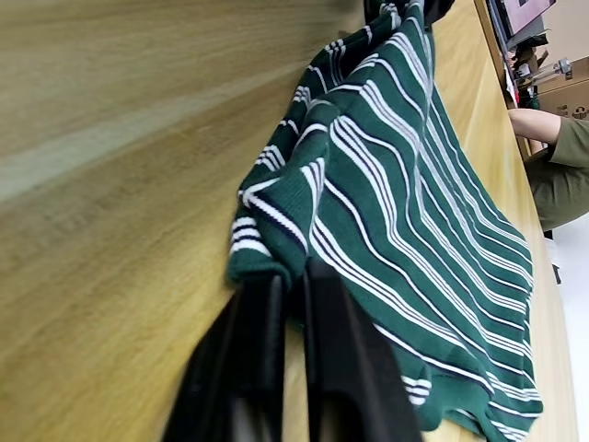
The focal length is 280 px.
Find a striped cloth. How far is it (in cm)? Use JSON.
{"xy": [363, 183], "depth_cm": 12.2}
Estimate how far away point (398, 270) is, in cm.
13.6
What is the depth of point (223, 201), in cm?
8.6
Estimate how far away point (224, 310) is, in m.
0.08
